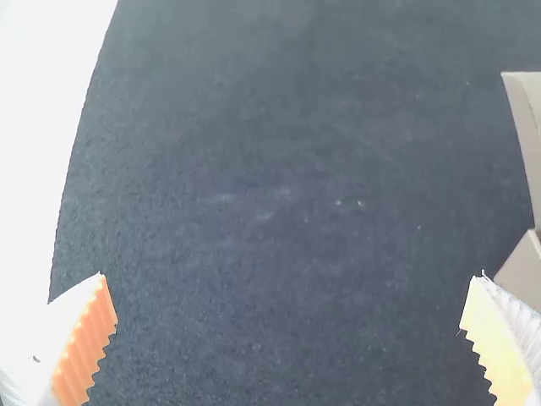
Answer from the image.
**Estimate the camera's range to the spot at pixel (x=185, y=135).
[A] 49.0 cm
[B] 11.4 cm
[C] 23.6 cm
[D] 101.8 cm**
A

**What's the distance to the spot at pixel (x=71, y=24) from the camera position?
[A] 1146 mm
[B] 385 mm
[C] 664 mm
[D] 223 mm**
C

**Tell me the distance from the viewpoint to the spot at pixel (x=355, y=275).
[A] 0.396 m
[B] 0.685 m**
A

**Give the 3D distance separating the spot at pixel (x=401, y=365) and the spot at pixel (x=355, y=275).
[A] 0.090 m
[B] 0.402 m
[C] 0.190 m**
A

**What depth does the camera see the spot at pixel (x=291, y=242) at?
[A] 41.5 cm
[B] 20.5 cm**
A

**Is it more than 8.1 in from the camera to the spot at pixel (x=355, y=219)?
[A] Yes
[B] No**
A

